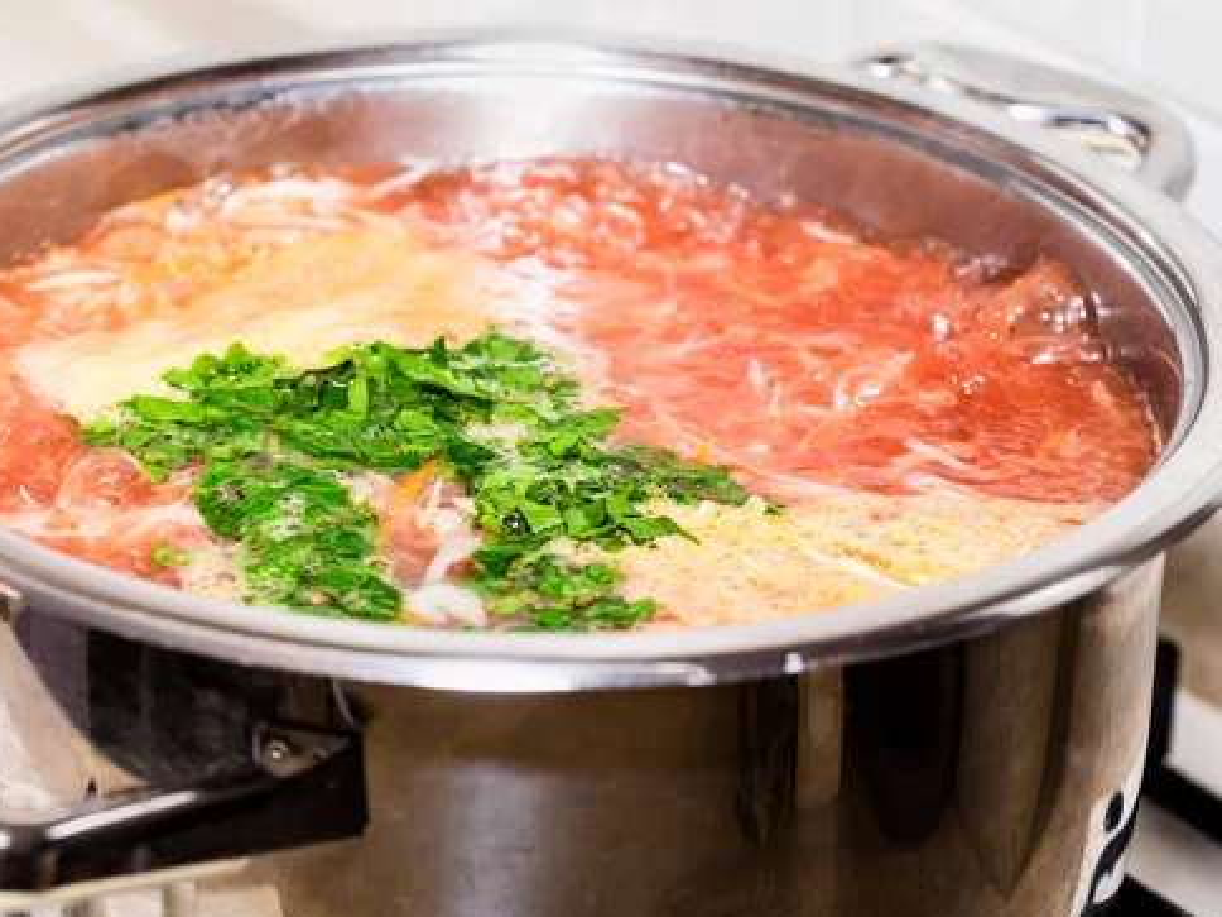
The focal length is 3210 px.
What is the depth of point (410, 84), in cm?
69.8
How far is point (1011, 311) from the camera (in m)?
0.65
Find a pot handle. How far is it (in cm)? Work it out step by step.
Pixel: (1056, 107)
Edge pixels: (869, 56), (1195, 157)
Apparent span = sqrt((1195 - 869)^2 + (157 - 56)^2) = 341 px
True span ≈ 7.0 cm
Distance = focal length * true span / apparent span = 3210 * 7.0 / 341 = 65.9 cm
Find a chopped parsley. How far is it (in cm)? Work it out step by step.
Pixel: (410, 430)
Edge pixels: (82, 430), (743, 501)
Apparent span = sqrt((743 - 82)^2 + (501 - 430)^2) = 665 px
True span ≈ 12.5 cm
Distance = focal length * true span / apparent span = 3210 * 12.5 / 665 = 60.3 cm
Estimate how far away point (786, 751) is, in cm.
49.1
